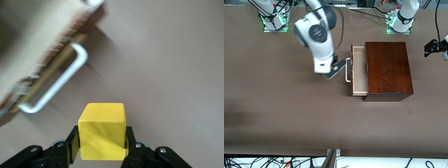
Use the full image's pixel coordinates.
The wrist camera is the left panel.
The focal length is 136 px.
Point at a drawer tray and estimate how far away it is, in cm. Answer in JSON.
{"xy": [32, 42], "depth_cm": 27.4}
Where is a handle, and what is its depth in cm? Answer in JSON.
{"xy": [59, 84], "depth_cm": 23.2}
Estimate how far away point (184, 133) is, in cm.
40.8
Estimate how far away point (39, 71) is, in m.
0.216
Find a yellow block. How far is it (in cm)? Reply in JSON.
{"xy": [102, 131], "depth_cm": 13.9}
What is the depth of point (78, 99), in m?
0.412
